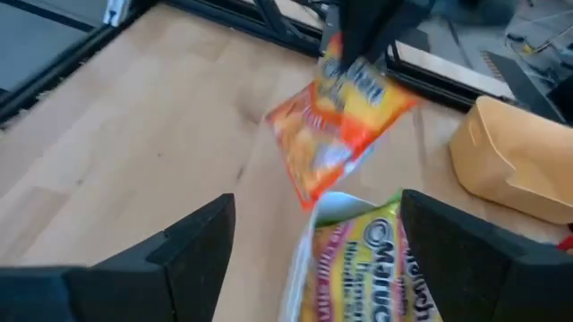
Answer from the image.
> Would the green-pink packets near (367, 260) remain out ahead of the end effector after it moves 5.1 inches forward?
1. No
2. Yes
1. No
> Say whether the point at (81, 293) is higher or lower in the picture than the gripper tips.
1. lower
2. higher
1. lower
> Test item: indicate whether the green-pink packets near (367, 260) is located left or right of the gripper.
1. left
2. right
2. right
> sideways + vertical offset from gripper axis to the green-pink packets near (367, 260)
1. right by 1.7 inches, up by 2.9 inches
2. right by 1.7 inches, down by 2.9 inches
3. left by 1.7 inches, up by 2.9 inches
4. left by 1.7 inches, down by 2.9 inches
2. right by 1.7 inches, down by 2.9 inches
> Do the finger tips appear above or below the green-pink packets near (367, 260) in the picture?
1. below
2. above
2. above
